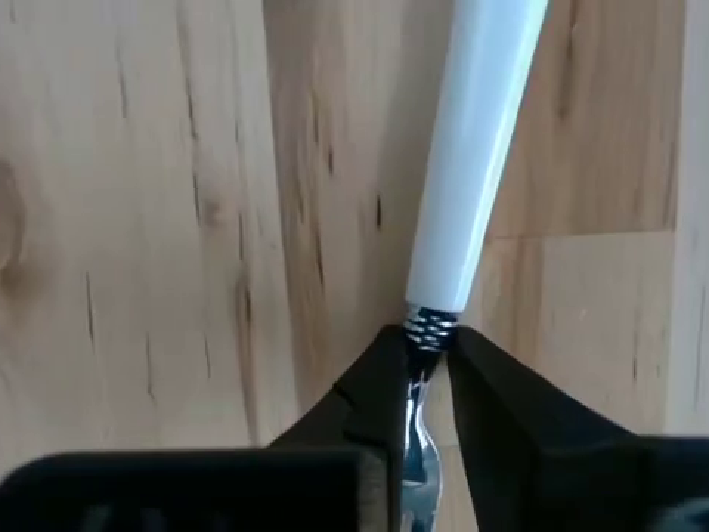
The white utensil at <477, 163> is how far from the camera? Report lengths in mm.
86mm
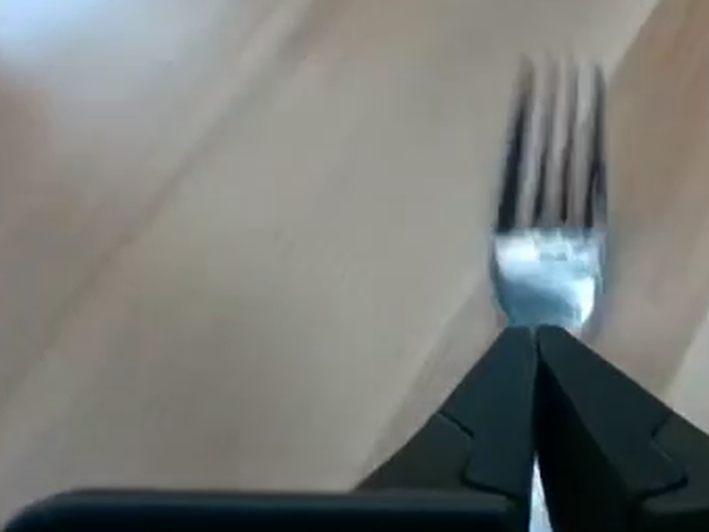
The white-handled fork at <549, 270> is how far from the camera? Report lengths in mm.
132mm
